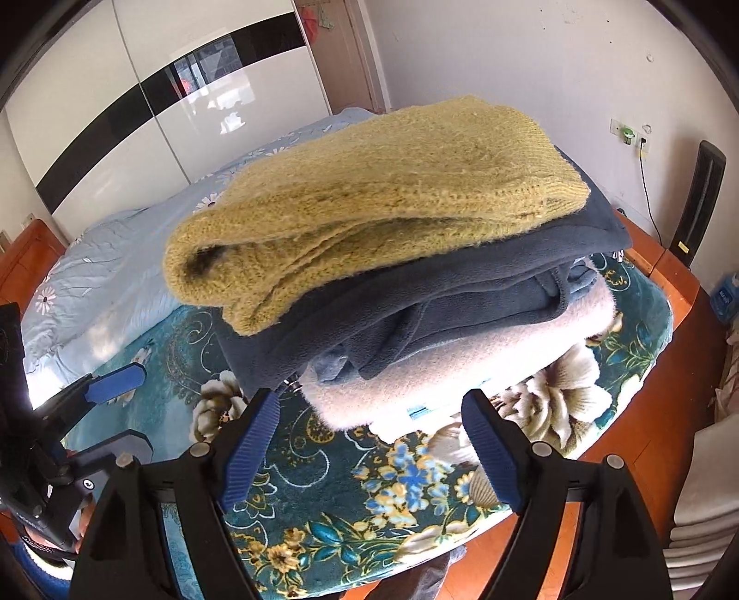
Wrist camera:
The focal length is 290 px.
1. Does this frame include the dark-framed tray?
Nope
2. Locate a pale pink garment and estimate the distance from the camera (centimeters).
(443, 364), 20.7 cm
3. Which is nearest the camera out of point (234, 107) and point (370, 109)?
It's point (234, 107).
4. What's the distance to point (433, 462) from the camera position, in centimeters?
Roughly 28.0 cm.
